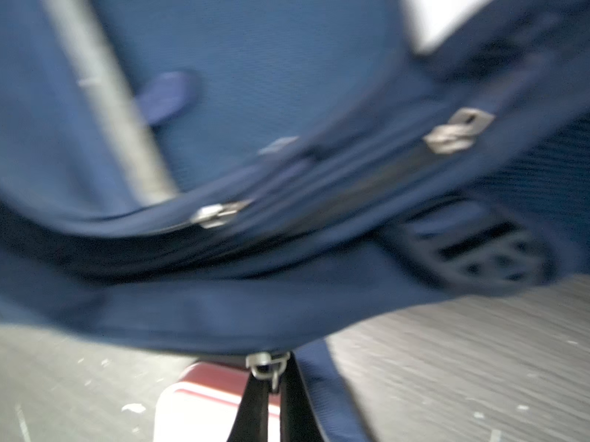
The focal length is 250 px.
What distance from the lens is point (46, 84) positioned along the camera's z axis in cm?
6.6

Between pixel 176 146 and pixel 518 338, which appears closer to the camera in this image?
pixel 176 146

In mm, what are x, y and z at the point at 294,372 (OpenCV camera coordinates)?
(0, 46, 80)

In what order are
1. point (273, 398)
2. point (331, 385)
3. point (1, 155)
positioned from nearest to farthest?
point (1, 155) → point (273, 398) → point (331, 385)

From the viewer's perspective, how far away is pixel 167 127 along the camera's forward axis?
0.07m

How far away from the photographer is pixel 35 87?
2.60 inches

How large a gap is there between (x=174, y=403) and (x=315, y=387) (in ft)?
0.27

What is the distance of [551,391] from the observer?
0.14 m

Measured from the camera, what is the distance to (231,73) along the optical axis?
0.07 metres

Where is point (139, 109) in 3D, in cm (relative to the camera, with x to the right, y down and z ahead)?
(-4.7, -3.1, 7.1)

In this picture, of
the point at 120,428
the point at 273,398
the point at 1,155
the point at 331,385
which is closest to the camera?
the point at 1,155

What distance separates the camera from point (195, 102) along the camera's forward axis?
7.2cm

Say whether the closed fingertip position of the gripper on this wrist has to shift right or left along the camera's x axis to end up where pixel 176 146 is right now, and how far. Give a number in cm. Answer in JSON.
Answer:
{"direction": "left", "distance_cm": 2.7}

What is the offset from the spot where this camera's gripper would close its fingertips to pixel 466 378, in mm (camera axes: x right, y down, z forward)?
(103, 32, 51)

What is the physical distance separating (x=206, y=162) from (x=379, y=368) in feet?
0.48

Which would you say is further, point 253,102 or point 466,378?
point 466,378

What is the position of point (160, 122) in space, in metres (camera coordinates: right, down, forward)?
(-0.040, -0.028, 0.071)

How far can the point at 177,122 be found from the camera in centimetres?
7.2

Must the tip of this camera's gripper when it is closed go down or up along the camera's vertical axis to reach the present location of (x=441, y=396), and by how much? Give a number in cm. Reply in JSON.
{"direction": "down", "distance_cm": 4.3}

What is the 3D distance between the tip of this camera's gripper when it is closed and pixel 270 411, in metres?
0.06

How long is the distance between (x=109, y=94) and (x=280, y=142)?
5.2cm

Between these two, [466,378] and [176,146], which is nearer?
[176,146]

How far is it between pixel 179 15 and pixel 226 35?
0.058 ft

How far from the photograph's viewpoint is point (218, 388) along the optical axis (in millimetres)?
137

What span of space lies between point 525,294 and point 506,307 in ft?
0.04

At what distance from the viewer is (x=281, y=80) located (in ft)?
0.23

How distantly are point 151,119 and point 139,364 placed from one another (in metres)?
0.18
